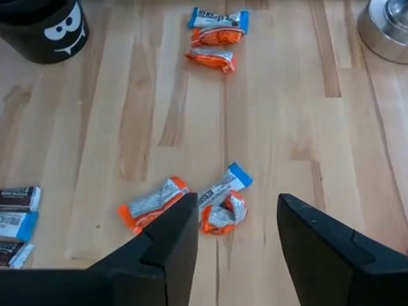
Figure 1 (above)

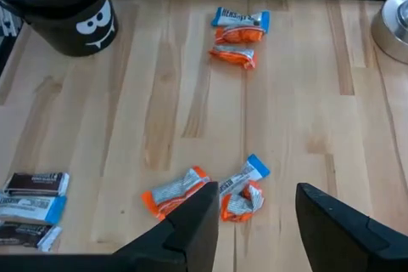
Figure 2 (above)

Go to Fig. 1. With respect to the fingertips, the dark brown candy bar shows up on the left side of the frame.
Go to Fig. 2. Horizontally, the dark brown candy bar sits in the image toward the left.
